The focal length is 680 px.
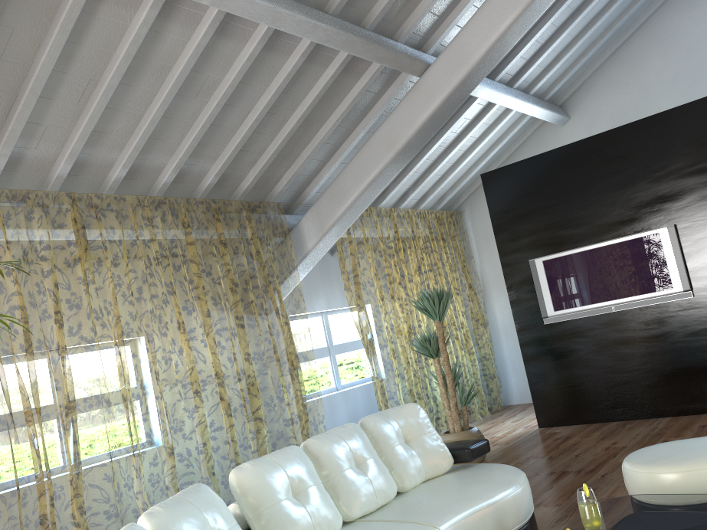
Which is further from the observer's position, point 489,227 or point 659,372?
point 489,227

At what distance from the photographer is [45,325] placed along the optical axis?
9076mm

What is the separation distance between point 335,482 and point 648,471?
1.49 meters

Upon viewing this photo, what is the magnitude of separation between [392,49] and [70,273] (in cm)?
638

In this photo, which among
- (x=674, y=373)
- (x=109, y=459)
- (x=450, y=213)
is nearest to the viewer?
(x=674, y=373)

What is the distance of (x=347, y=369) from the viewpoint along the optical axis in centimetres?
801

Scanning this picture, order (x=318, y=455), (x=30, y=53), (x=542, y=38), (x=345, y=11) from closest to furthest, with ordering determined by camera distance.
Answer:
(x=318, y=455) → (x=30, y=53) → (x=345, y=11) → (x=542, y=38)

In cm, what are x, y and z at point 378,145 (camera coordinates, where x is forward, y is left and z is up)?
(578, -21, 101)

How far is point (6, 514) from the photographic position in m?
7.26

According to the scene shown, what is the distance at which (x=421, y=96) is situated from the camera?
5.51 metres

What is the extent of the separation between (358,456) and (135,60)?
2.70 m

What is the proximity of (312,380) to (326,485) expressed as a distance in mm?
7701

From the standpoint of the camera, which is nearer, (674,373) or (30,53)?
(30,53)

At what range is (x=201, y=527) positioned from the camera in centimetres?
245

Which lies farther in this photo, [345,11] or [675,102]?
[675,102]

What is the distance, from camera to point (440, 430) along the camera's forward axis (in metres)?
12.6

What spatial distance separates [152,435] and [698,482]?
7295mm

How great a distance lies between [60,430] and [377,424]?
6586 millimetres

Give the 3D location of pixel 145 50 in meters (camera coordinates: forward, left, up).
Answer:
(4.12, 1.26, 1.30)

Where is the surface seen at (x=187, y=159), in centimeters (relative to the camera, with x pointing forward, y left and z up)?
(518, 127, 81)

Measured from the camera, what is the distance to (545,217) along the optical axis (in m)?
6.58

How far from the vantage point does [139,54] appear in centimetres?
412

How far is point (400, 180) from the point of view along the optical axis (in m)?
7.40
